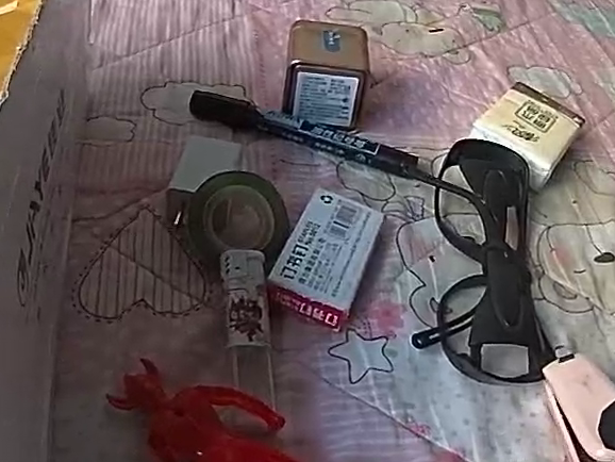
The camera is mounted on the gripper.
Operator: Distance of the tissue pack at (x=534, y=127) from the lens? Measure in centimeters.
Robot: about 38.0 cm
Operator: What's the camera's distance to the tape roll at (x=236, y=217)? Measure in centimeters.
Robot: about 30.4 cm
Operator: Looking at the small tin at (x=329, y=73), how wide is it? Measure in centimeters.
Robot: about 4.6 cm
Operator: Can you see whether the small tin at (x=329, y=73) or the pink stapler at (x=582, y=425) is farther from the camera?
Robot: the small tin
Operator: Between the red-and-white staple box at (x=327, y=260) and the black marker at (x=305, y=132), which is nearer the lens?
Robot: the red-and-white staple box
